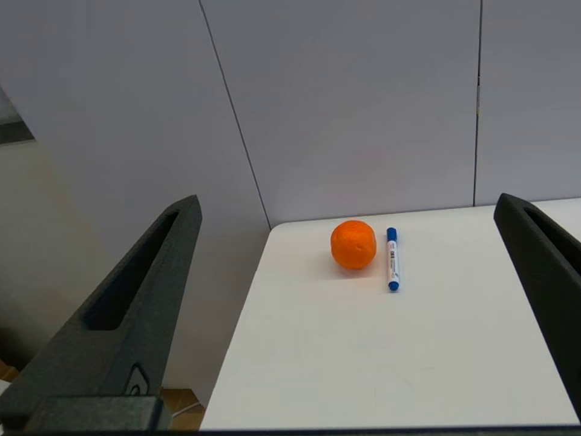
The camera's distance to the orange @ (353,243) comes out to 23.5 inches.
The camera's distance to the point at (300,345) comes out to 21.1 inches.
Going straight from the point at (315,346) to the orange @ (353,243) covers 6.5 inches.
